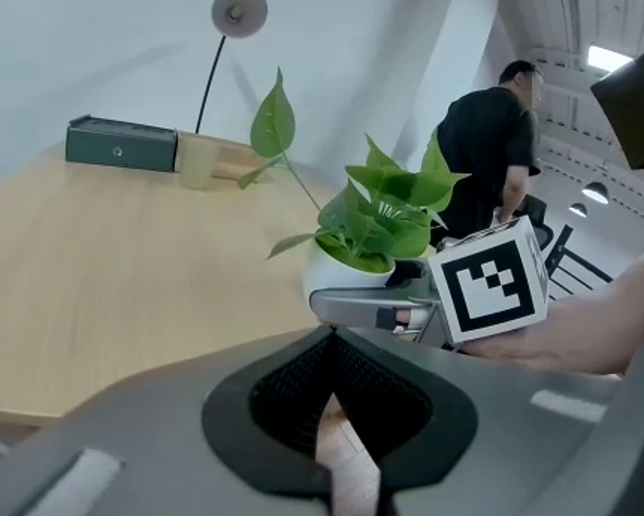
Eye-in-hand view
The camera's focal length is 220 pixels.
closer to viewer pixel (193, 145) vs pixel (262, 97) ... Pixel (193, 145).
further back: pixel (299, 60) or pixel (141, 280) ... Pixel (299, 60).
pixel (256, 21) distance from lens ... 37.6 centimeters.
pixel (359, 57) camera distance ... 89.1 centimeters.
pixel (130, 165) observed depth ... 36.5 centimeters.
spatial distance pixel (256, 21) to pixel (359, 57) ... 77.5 centimeters.
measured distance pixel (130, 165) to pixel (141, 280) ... 34.8 centimeters.
